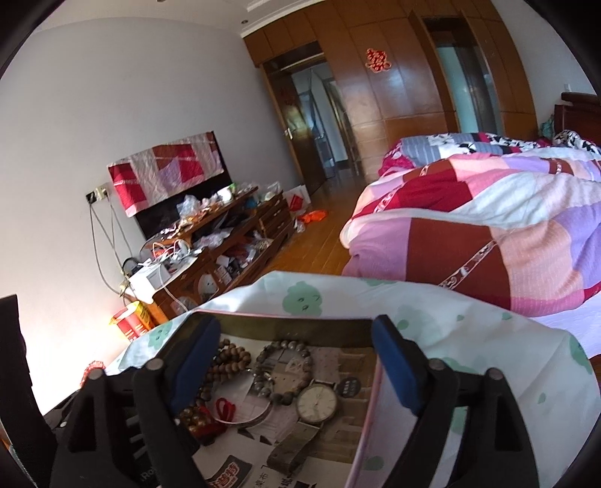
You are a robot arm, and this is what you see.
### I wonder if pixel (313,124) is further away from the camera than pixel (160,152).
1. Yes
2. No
1

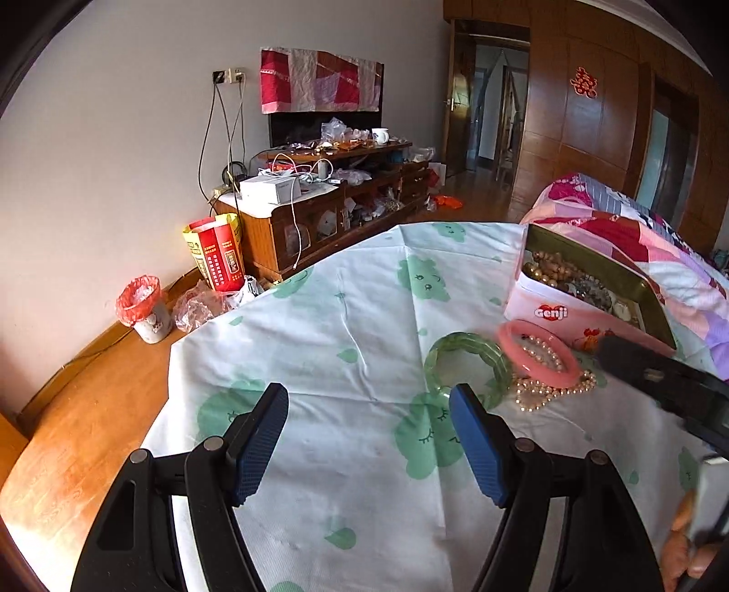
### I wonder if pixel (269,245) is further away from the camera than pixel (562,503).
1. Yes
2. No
1

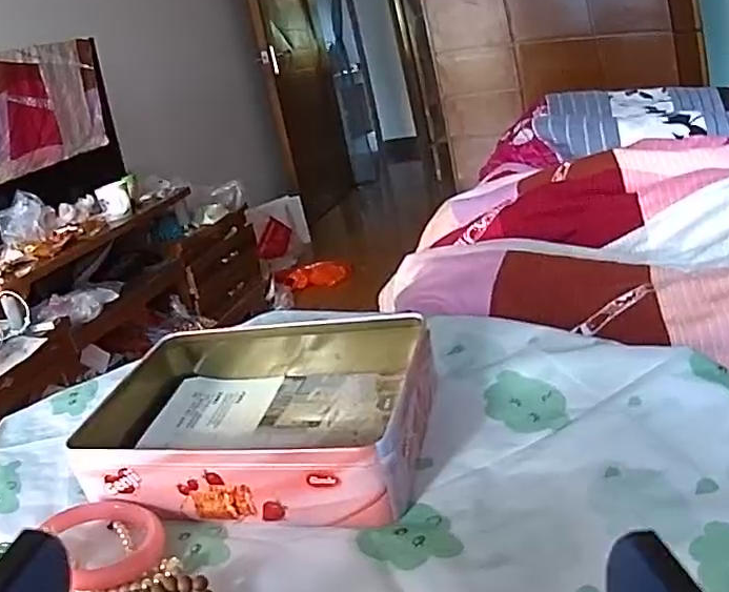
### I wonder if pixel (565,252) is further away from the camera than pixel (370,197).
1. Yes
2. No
2

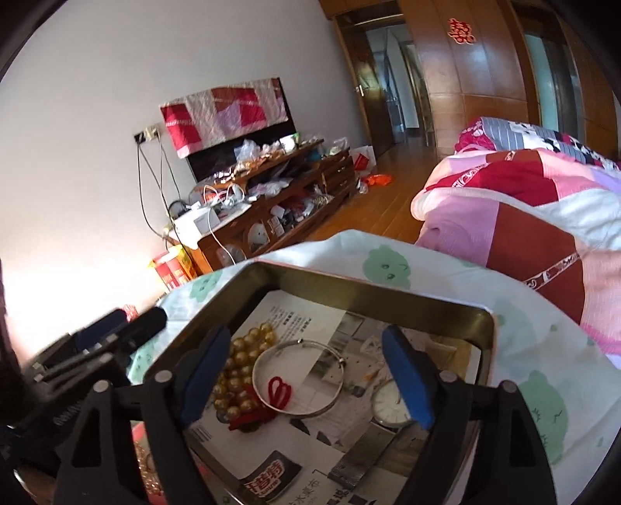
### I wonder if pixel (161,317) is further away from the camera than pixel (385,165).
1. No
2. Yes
1

